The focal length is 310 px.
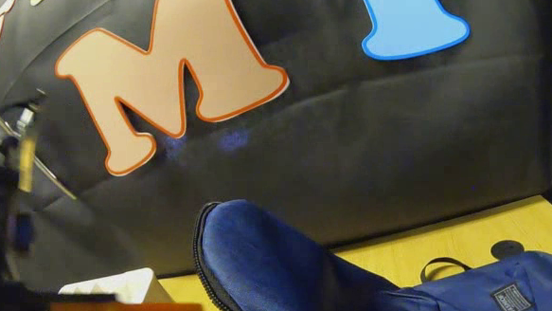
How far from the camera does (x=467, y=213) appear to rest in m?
0.435

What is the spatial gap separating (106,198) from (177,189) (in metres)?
0.190

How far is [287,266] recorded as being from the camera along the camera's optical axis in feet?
0.413

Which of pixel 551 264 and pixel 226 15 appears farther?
pixel 226 15

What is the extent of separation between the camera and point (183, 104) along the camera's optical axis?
1.455ft

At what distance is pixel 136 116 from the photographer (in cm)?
46.3

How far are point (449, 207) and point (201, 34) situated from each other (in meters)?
0.494

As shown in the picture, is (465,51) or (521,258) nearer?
(521,258)

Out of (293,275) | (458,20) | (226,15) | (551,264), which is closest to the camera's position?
(293,275)

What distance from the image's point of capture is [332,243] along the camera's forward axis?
51.1cm

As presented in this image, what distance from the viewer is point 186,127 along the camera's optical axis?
45.6cm

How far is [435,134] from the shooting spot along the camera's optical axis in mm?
389

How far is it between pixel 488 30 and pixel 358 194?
350 mm

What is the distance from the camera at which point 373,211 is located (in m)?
0.456

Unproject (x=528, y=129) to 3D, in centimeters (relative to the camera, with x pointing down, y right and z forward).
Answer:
(-6.9, 37.9, 34.8)

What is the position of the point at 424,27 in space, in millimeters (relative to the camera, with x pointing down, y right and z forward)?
(-208, 185, 345)

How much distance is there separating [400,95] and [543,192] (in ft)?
1.099

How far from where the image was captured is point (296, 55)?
0.395 meters

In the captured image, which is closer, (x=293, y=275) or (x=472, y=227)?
(x=293, y=275)

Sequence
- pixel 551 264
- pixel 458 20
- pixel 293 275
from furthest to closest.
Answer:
pixel 458 20 → pixel 551 264 → pixel 293 275

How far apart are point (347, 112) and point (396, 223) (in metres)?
0.225

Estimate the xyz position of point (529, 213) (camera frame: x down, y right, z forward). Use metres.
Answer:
(0.090, 0.415, 0.362)

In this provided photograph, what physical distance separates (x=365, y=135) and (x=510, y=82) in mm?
242
